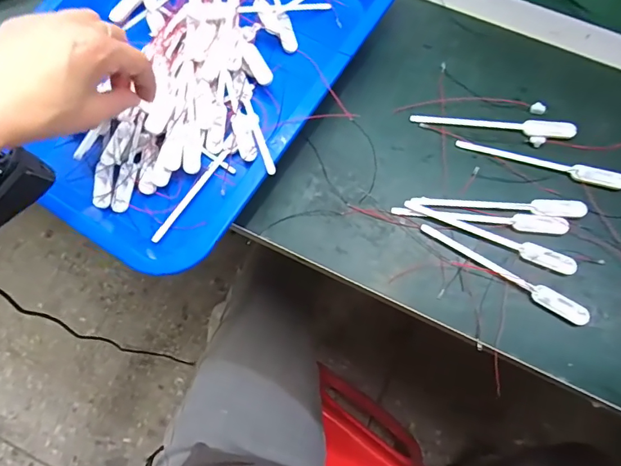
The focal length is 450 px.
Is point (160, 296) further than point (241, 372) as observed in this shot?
Yes

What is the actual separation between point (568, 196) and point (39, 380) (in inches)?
44.23

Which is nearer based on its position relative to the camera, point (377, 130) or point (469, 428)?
point (377, 130)

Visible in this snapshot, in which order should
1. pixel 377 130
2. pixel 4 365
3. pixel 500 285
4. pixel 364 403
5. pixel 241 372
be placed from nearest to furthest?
pixel 500 285, pixel 377 130, pixel 241 372, pixel 364 403, pixel 4 365

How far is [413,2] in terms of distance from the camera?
45.6cm

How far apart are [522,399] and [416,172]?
74.3cm

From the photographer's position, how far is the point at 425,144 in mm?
410

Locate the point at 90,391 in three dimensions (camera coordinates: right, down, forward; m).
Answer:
(-0.504, 0.362, 1.034)

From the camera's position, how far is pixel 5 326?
3.524 ft

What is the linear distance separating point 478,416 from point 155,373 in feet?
2.416

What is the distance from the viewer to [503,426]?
3.153ft

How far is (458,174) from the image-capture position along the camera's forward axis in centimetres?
39.8

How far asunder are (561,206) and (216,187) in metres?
0.299

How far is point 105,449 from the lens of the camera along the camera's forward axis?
1.010 meters

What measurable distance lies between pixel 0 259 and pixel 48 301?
0.176 m

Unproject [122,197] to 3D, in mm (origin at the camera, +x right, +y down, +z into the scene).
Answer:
(-163, -31, 392)

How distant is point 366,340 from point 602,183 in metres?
0.741

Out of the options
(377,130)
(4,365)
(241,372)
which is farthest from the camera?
(4,365)

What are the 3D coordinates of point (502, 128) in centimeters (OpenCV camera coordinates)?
(17.6, -9.5, 41.3)

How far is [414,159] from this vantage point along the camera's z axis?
404 millimetres

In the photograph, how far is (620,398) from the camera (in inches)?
13.44

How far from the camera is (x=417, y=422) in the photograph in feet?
3.251

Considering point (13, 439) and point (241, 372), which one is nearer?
point (241, 372)
